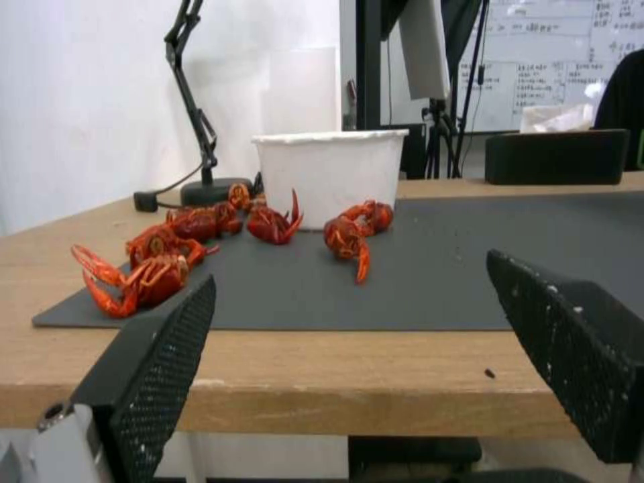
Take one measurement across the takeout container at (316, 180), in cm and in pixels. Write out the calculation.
True size ≈ 17.9 cm
Edge pixels: (263, 183), (397, 177)
Size in pixels = sqrt((397 - 263)^2 + (183 - 177)^2) = 134 px
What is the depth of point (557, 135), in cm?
63.1
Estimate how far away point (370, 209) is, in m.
0.392
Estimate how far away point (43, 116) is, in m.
0.806
